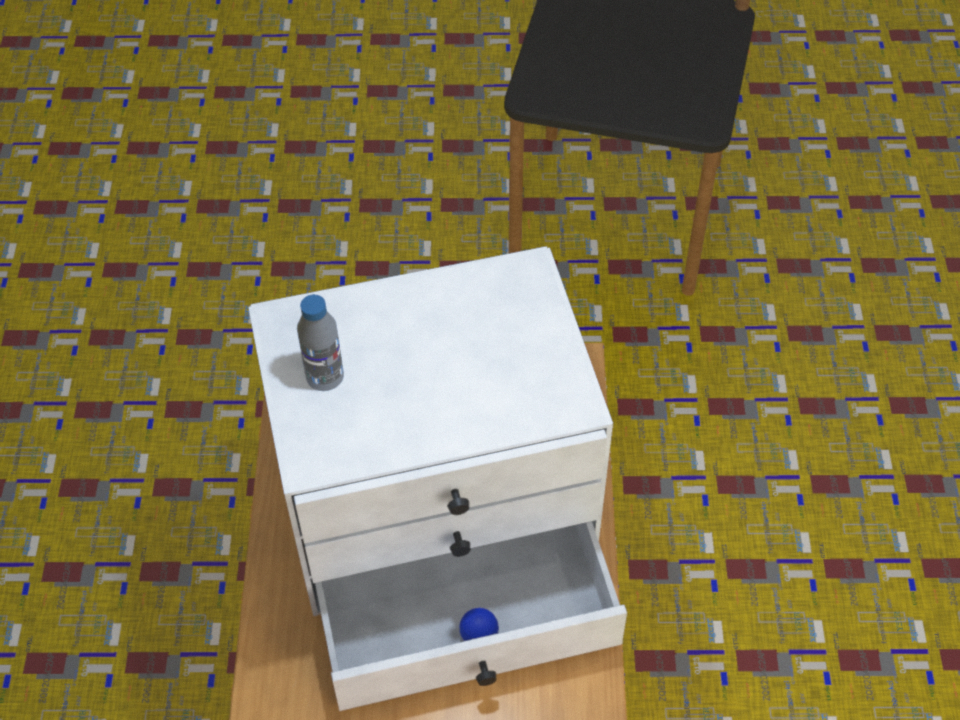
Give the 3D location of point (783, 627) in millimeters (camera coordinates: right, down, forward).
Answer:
(551, 486, 2600)

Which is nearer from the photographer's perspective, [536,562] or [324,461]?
[324,461]

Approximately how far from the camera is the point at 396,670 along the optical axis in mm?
1804

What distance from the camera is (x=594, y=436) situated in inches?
68.42

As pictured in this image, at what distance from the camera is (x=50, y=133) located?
335.1 centimetres

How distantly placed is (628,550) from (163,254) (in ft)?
3.996

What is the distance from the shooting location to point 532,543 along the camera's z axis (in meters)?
2.001

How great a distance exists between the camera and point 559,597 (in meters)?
1.952

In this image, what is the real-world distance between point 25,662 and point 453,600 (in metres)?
1.023

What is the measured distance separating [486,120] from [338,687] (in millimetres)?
1849

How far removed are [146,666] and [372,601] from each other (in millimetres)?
795

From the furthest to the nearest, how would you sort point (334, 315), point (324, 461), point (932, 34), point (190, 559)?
point (932, 34)
point (190, 559)
point (334, 315)
point (324, 461)

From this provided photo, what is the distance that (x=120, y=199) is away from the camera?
322.7 centimetres

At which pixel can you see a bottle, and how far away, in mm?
(319,344), 1692 mm

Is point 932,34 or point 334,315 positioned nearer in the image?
point 334,315

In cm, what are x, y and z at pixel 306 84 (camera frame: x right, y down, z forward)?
(-41.7, -66.2, 343.8)

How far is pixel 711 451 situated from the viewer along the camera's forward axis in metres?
2.821

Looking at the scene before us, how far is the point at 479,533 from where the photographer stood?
6.079 feet
